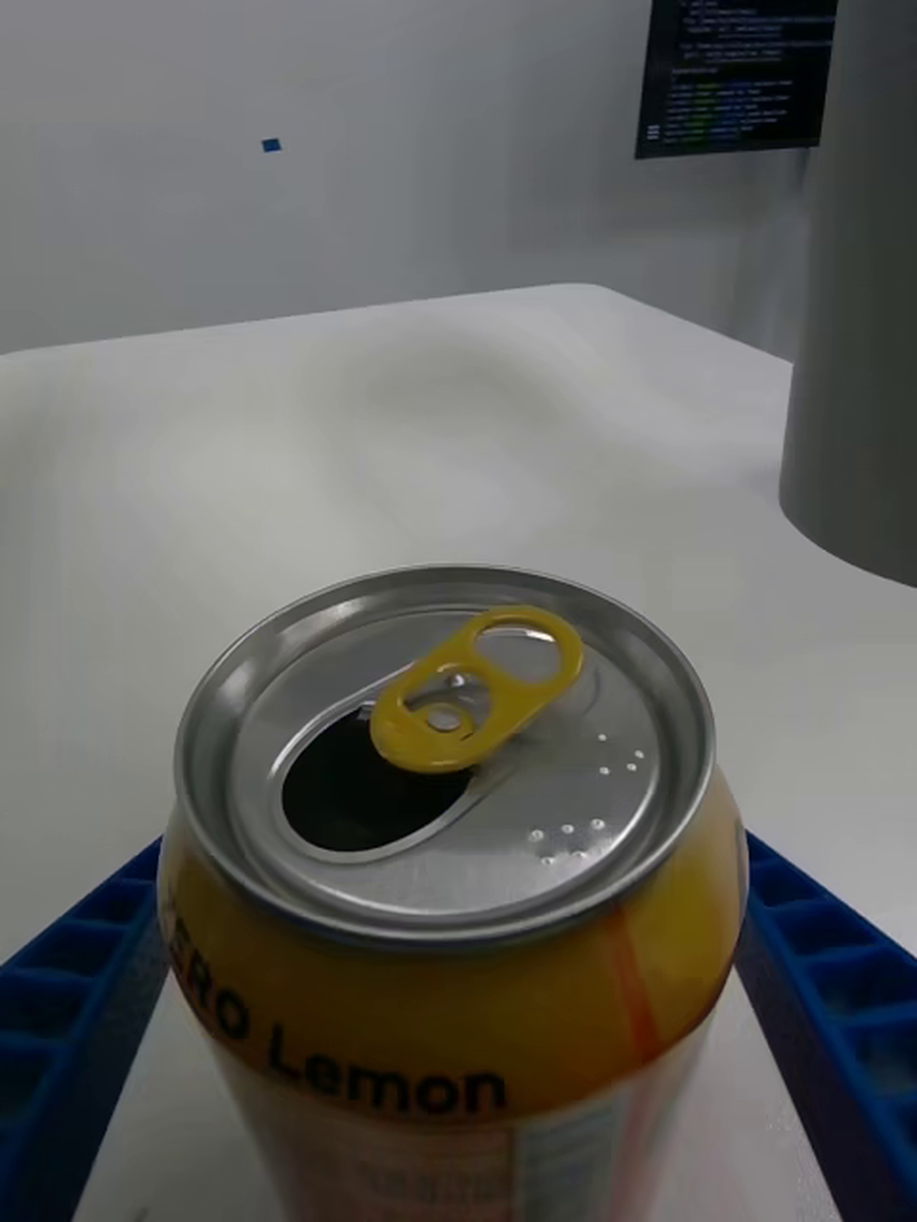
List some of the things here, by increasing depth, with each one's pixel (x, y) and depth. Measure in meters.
- gray cylinder: [849, 474]; 0.318 m
- black monitor screen: [721, 75]; 1.178 m

